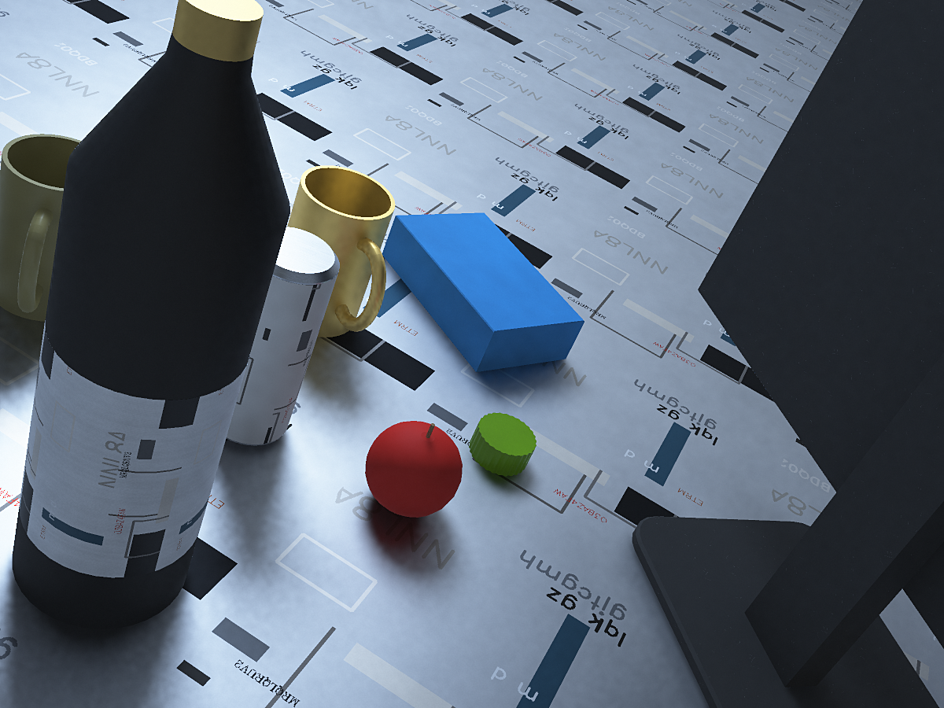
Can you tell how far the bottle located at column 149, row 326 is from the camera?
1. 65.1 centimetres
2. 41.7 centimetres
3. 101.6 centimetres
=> 2
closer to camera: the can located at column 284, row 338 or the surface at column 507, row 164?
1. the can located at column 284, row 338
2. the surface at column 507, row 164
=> 1
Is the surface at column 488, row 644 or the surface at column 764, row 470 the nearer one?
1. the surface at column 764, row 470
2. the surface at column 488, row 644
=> 2
